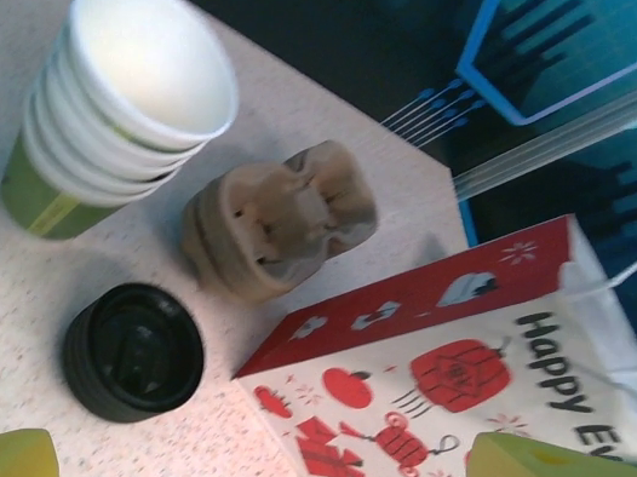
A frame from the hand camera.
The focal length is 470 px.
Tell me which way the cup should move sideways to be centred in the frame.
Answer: right
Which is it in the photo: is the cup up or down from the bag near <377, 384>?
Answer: up
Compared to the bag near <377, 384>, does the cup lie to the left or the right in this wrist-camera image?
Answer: left
